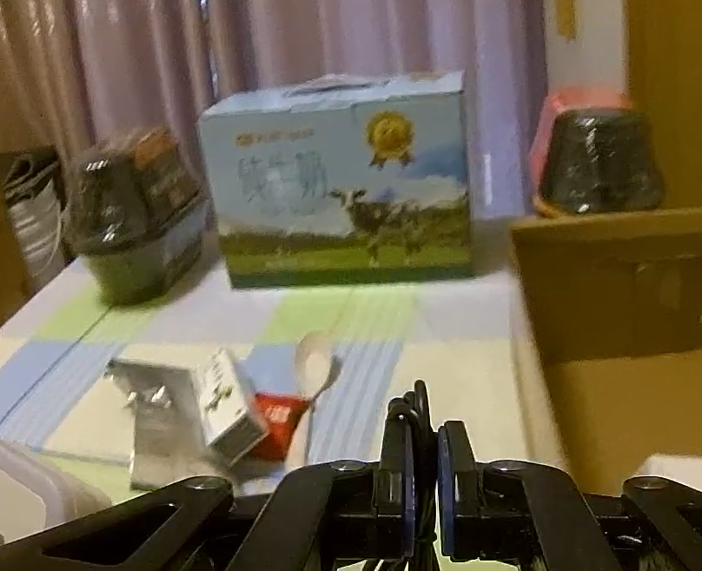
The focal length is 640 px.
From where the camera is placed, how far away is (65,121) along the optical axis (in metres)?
1.622

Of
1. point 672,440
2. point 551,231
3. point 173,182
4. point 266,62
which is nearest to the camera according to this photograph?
point 672,440

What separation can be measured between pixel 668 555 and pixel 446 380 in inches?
17.90

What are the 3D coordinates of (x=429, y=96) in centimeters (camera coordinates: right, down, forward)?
(7.0, -17.4, 57.9)

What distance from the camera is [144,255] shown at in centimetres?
68.9

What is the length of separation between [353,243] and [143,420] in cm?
30.9

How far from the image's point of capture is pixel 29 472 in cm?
18.8

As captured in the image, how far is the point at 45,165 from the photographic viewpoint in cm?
158.8

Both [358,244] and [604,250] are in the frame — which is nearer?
[604,250]

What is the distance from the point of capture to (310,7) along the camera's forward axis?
4.801 ft

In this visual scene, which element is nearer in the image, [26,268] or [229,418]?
[229,418]

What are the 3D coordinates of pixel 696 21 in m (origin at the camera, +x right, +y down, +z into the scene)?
(0.397, -0.312, 0.638)

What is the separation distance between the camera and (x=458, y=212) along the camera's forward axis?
627 mm

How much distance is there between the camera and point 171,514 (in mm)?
82

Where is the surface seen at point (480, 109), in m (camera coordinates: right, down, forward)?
(0.296, -0.410, 1.461)

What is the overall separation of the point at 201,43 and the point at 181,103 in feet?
0.549

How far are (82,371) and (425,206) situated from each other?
14.84 inches

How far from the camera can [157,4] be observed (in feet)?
4.807

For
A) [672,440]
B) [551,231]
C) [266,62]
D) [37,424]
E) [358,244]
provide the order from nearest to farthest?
[672,440] < [551,231] < [37,424] < [358,244] < [266,62]

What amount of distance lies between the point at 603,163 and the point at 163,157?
0.473 meters

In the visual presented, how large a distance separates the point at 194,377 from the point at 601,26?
0.687 meters

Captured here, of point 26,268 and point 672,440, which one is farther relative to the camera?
point 26,268

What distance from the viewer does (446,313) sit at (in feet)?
2.009
